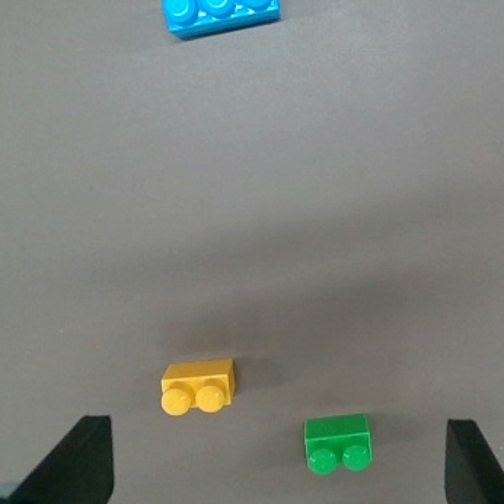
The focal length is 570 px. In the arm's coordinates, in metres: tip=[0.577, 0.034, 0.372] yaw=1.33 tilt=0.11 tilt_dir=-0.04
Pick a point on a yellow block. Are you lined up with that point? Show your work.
Yellow block: at (191, 385)
Going straight down, the gripper lands at: (298, 206)
Error right in the image ≈ -0.101 m
Error up in the image ≈ -0.158 m
Image right, in the arm's axes = (cos(yaw), sin(yaw)) = (cos(1.33), sin(1.33)) = (0.238, 0.971)
Image up, in the arm's axes = (-sin(yaw), cos(yaw)) = (-0.971, 0.238)
Move = error right × image right + error up × image up = -0.101 × (0.238, 0.971) + (-0.158) × (-0.971, 0.238) = (0.129, -0.136) m
Goal = tip + move = (0.577, 0.034) + (0.129, -0.136) = (0.706, -0.102) m
Length of the move = √(0.129² + (-0.136)²) = 0.187 m
Lined up (within 0.02 m)? 0.187 ≥ 0.02, so no
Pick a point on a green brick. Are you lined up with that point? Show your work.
Green brick: at (340, 437)
Going straight down, the gripper lands at: (298, 206)
Error right in the image ≈ 0.035 m
Error up in the image ≈ -0.220 m
Image right, in the arm's axes = (cos(yaw), sin(yaw)) = (cos(1.33), sin(1.33)) = (0.238, 0.971)
Image up, in the arm's axes = (-sin(yaw), cos(yaw)) = (-0.971, 0.238)
Move = error right × image right + error up × image up = 0.035 × (0.238, 0.971) + (-0.220) × (-0.971, 0.238) = (0.222, -0.018) m
Goal = tip + move = (0.577, 0.034) + (0.222, -0.018) = (0.799, 0.016) m
Length of the move = √(0.222² + (-0.018)²) = 0.223 m
Lined up (within 0.02 m)? 0.223 ≥ 0.02, so no
